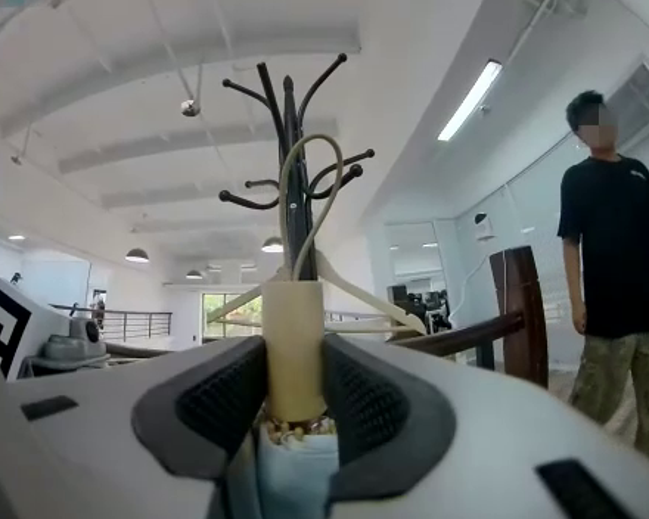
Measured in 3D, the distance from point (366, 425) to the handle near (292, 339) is 48 mm.
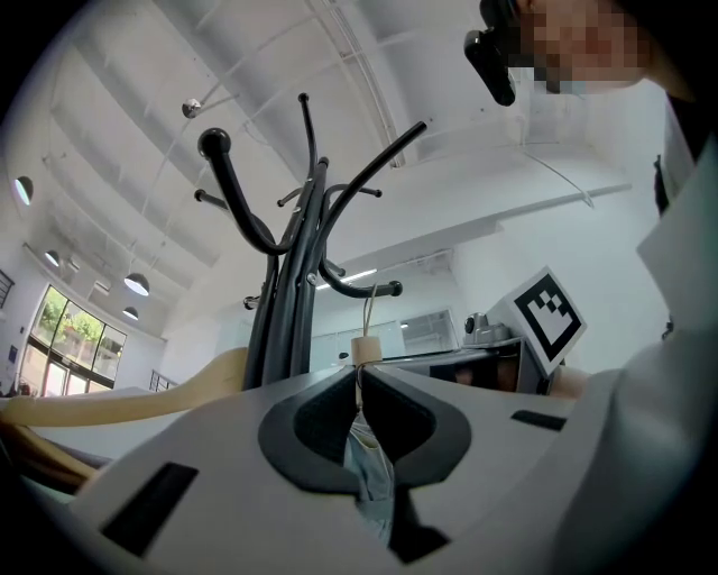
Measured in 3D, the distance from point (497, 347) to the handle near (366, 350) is 107 mm.
